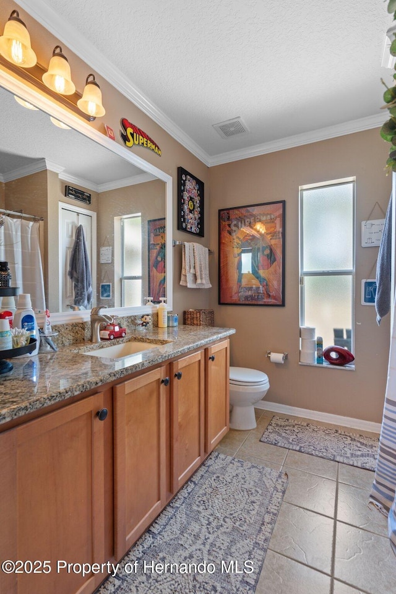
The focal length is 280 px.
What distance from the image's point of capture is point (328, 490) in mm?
1678

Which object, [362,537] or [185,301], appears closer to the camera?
[362,537]

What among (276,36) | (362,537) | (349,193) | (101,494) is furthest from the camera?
(349,193)

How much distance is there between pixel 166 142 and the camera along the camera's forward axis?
2387 millimetres

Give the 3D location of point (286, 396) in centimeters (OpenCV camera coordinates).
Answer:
(86, 97, 271)

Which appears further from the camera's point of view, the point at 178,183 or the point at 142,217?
the point at 178,183

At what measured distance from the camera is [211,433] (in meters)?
1.92

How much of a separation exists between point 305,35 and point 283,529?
8.84 feet

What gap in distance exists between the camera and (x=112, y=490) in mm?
1119

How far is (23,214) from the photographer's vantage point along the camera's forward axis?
4.42 feet

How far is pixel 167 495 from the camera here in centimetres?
150

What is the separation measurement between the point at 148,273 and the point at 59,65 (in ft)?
4.25

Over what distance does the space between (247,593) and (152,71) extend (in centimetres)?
282

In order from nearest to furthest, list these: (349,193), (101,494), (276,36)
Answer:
1. (101,494)
2. (276,36)
3. (349,193)

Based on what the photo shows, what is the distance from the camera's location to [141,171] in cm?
209

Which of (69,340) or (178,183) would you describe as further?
(178,183)

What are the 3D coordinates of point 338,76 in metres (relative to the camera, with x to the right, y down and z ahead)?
(0.96, -1.51, 1.90)

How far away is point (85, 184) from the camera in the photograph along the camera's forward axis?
1669mm

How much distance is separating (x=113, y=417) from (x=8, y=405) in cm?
44

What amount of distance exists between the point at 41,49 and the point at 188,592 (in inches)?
101

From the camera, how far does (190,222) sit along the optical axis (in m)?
2.70

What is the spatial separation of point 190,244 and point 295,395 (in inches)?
69.5

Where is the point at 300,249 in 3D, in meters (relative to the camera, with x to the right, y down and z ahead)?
(0.98, -0.45, 2.66)
